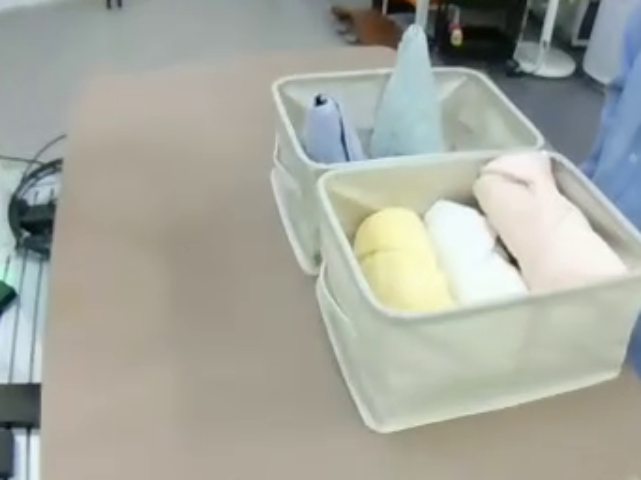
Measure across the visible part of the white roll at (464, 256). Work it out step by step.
Actual size ≈ 6.0 cm
Edge pixels: (443, 267), (495, 241)
Apparent size = √((495 - 443)² + (267 - 241)²) = 58 px
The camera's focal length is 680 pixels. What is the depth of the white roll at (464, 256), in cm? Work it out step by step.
Depth = focal length × actual size / apparent size = 680 × 6.0 / 58 = 70.3 cm
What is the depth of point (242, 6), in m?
3.729
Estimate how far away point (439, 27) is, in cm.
321.5
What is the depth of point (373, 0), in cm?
379.4
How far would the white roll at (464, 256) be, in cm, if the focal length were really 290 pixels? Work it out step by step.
Depth = focal length × actual size / apparent size = 290 × 6.0 / 58 = 30.0 cm
